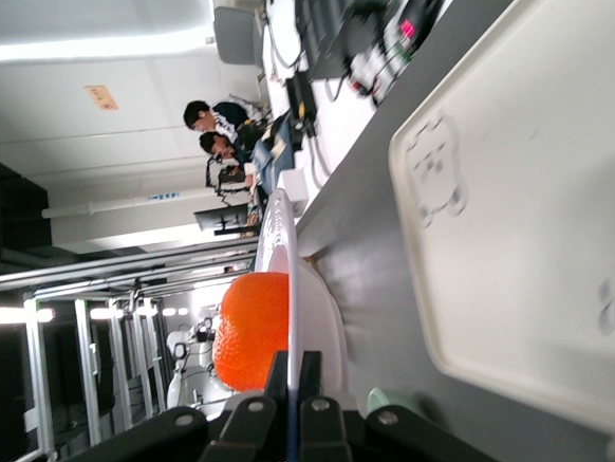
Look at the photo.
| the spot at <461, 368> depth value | 39.1 cm. |
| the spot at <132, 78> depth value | 355.4 cm. |
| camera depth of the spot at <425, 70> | 40.0 cm. |
